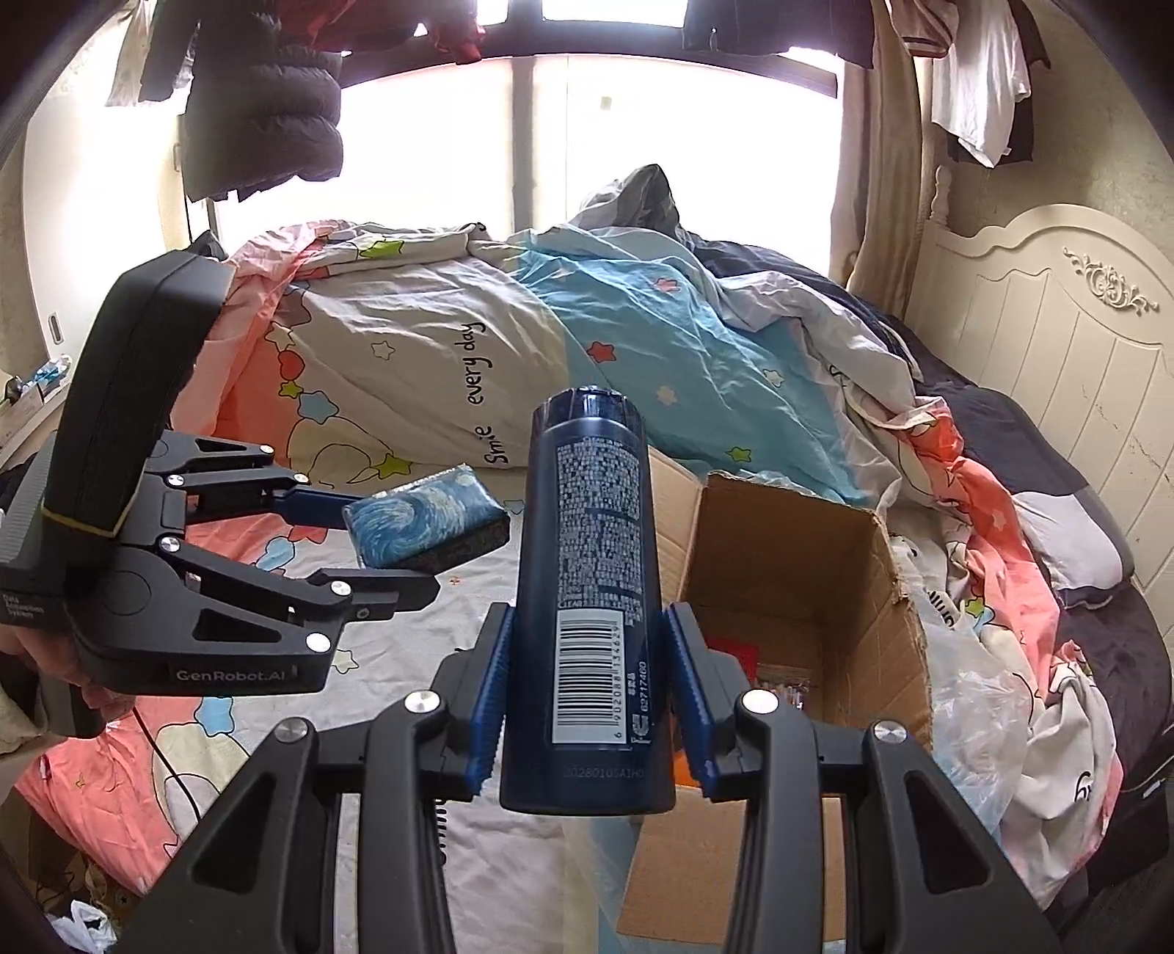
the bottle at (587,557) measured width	1.5 in
